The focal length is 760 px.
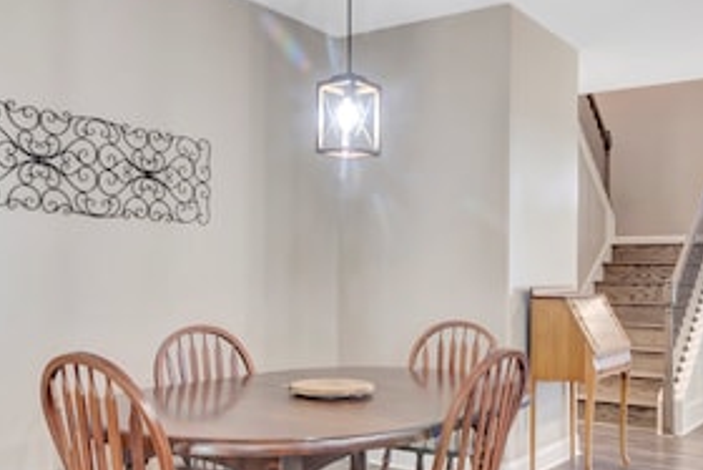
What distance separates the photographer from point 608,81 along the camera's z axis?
587cm

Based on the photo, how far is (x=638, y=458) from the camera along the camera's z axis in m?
4.63

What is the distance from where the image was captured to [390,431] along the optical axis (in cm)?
203

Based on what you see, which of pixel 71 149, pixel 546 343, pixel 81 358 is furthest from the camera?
pixel 546 343

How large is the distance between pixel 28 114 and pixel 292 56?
5.74ft

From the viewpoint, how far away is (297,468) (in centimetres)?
209

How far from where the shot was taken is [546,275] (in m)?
4.60

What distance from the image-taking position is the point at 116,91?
360cm

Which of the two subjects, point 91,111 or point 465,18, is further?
point 465,18

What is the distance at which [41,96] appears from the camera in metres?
3.32

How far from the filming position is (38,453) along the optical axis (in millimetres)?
3273

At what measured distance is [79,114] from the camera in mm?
3455

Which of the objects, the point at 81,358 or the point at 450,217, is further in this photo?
the point at 450,217

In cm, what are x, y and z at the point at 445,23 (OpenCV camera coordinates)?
(56, -123, 448)

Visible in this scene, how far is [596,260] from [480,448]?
5779mm

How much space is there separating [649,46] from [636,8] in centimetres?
76

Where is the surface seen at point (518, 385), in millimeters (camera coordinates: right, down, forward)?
(515, 463, 2279)

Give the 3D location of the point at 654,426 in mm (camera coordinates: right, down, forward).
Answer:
(2245, 1414, 5436)

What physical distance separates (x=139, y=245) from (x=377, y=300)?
5.09ft

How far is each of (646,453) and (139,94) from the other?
374 cm

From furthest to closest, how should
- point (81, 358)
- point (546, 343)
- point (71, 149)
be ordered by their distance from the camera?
point (546, 343), point (71, 149), point (81, 358)

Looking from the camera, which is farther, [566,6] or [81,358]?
[566,6]

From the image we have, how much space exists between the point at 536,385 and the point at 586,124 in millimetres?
4577
